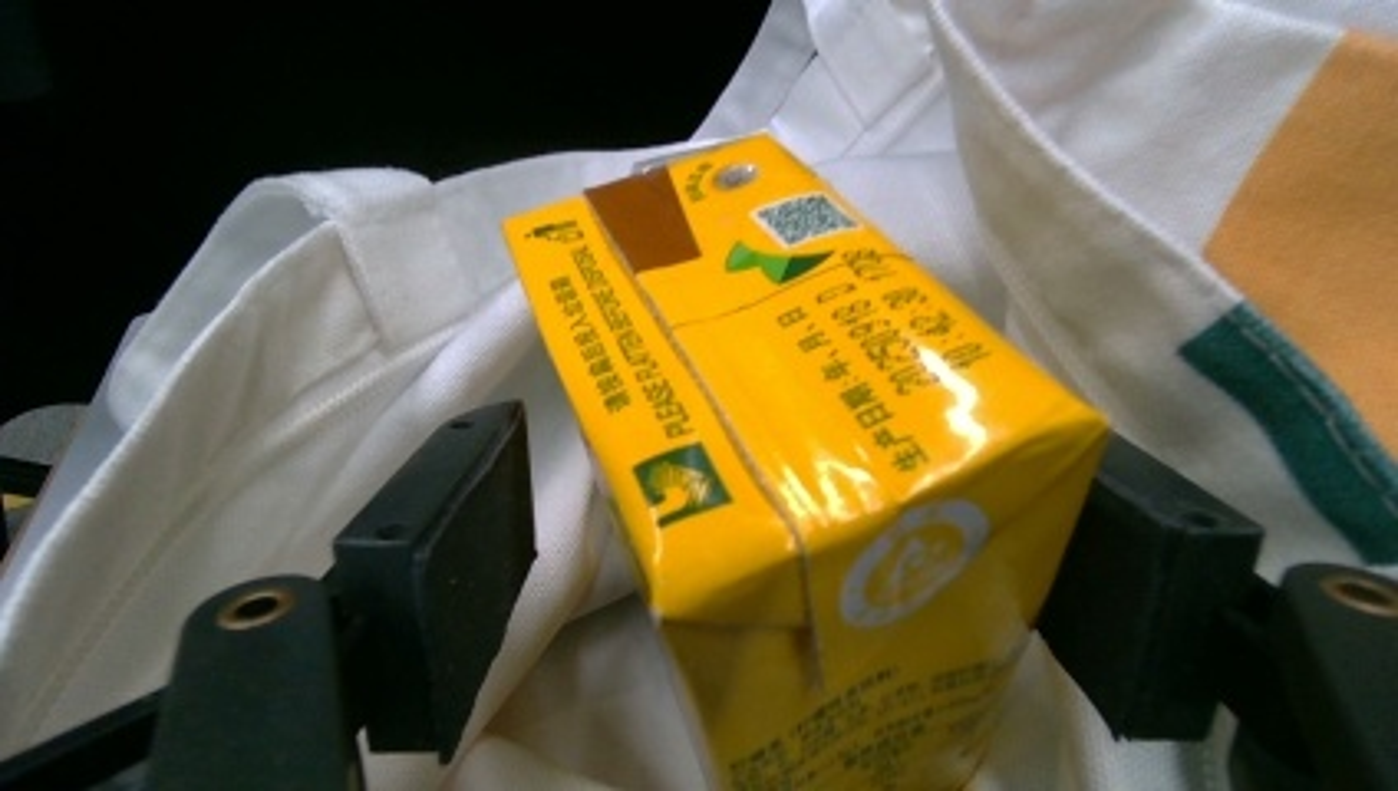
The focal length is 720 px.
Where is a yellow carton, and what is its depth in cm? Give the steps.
Location: (845, 453)
Edges: (631, 541), (1053, 381)
Size in pixels = sqrt((1053 - 631)^2 + (541 - 381)^2) = 451 px
True size ≈ 3.3 cm
Distance = focal length * true size / size in pixels = 720 * 3.3 / 451 = 5.3 cm
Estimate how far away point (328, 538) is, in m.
0.133
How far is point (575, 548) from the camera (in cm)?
14.3
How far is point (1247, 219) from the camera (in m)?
0.118
